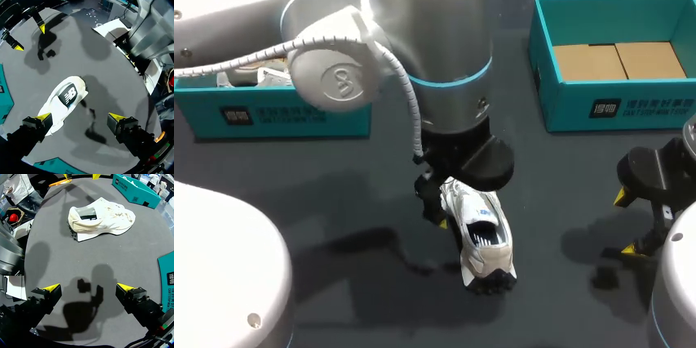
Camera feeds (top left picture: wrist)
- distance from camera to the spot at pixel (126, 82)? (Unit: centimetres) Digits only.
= 31.8
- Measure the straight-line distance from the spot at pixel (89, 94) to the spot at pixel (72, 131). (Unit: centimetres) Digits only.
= 17.8
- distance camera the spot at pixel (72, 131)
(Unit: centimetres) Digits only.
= 29.2
